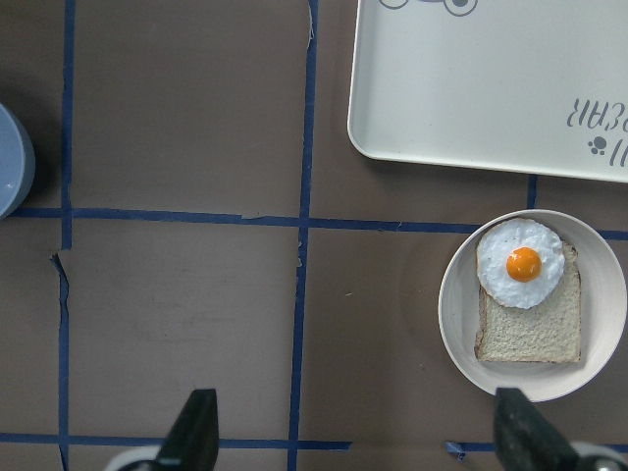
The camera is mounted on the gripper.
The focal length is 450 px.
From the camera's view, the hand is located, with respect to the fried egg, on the left.
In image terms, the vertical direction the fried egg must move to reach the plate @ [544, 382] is down.
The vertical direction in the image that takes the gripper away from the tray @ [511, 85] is down.
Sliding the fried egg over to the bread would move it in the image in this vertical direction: down.
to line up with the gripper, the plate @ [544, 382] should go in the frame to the left.
